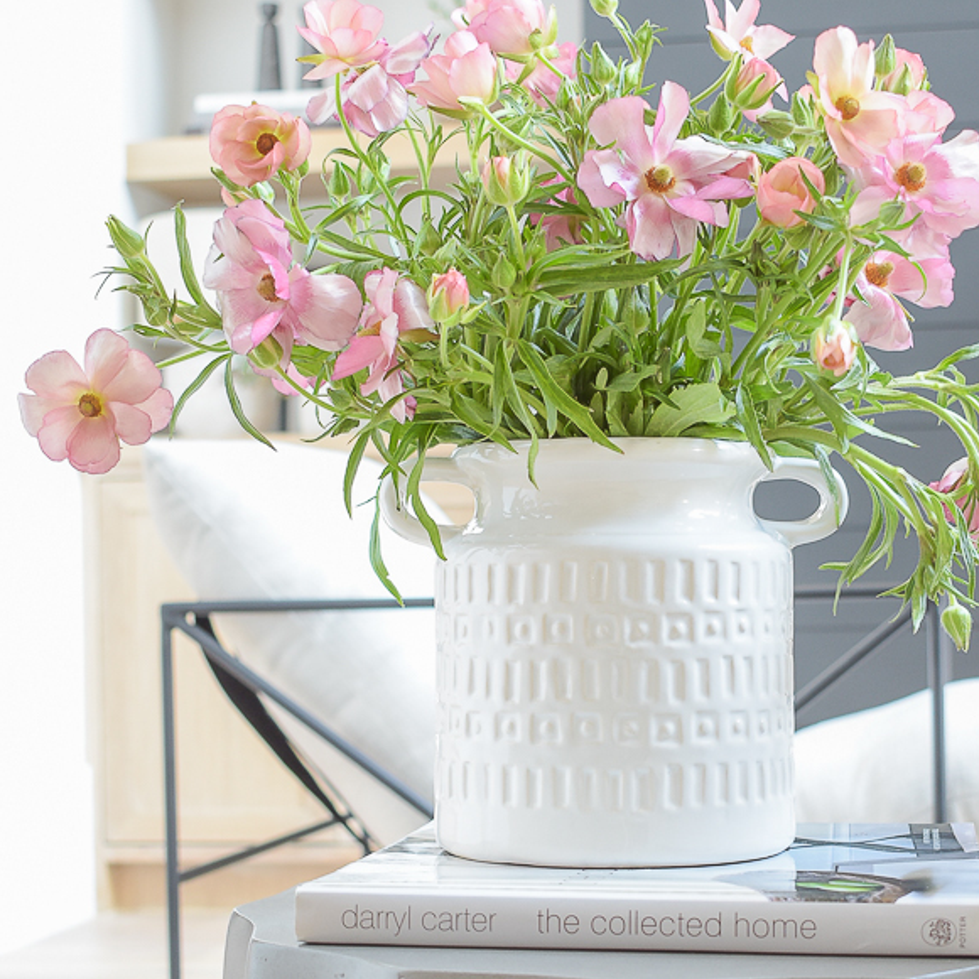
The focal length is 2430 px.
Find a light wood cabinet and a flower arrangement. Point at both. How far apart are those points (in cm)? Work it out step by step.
Light wood cabinet: at (205, 730), depth ≈ 307.7 cm
Flower arrangement: at (586, 265), depth ≈ 100.3 cm
Difference in the image plane ≈ 57.8 cm
Depth difference = 307.7 - 100.3 = 207.4 cm
Distance = √(difference in the image plane² + depth difference²) = √(57.8² + 207.4²) = 215.3 cm
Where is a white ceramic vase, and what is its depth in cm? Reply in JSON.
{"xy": [618, 652], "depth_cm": 103.4}
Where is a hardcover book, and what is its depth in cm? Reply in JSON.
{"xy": [672, 902], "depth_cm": 98.0}
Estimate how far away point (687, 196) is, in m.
0.989
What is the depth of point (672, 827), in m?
1.035
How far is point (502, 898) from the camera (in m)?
0.990
